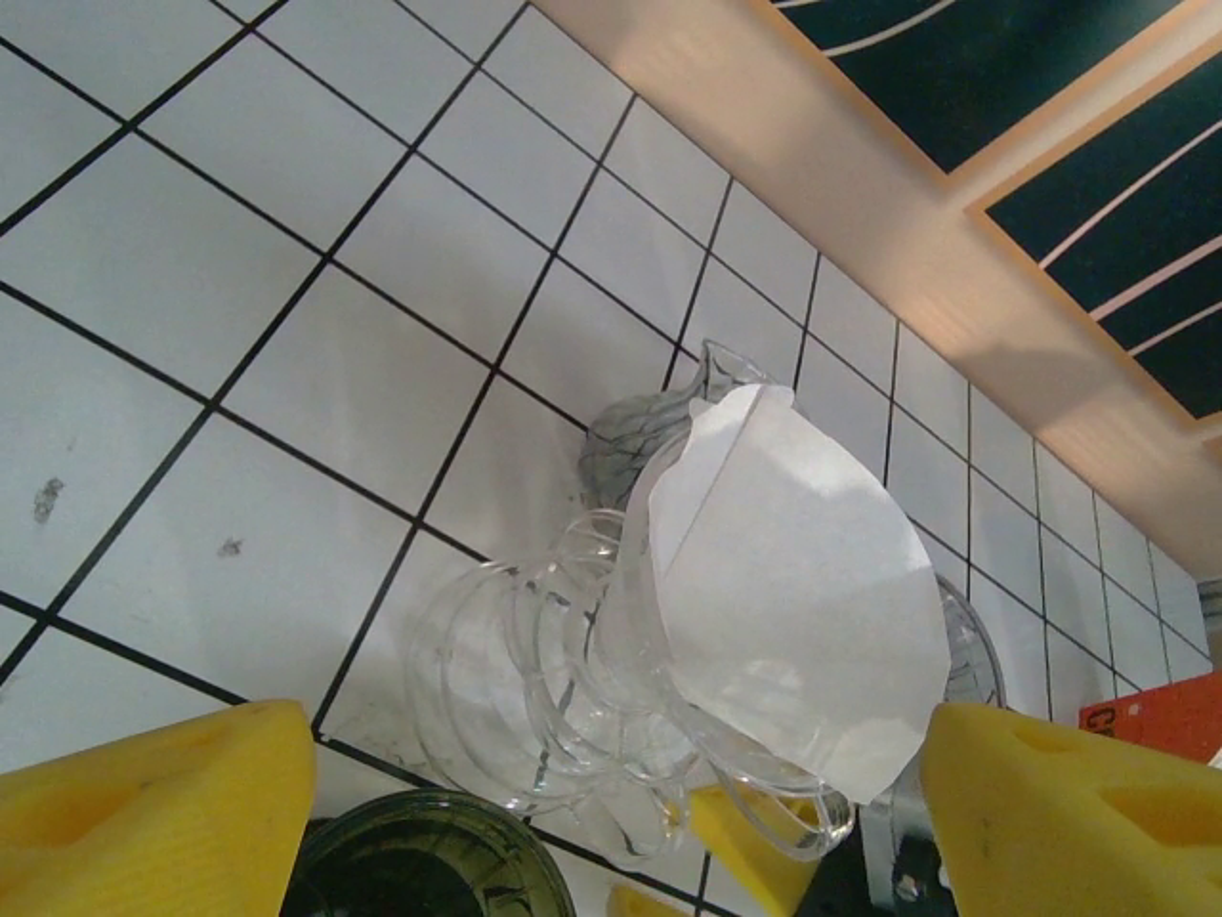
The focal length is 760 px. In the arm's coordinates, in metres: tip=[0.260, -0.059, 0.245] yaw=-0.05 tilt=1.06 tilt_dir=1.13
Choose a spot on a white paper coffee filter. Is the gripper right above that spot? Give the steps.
White paper coffee filter: at (802, 574)
Going straight down, the gripper lands at: (236, 808)
Gap right in the image ≈ 0.120 m
Gap up in the image ≈ 0.065 m
Image right, in the arm's axes = (cos(yaw), sin(yaw)) = (cos(-0.05), sin(-0.05)) = (0.999, -0.050)
Image up, in the arm's axes = (-sin(yaw), cos(yaw)) = (0.050, 0.999)
Move = gap right × image right + gap up × image up = 0.120 × (0.999, -0.050) + 0.065 × (0.050, 0.999) = (0.123, 0.059) m
Target = tip + move = (0.260, -0.059) + (0.123, 0.059) = (0.383, 0.000) m
Distance to move = √(0.123² + 0.059²) = 0.136 m
Lined up (within 0.02 m)? 0.136 ≥ 0.02, so no
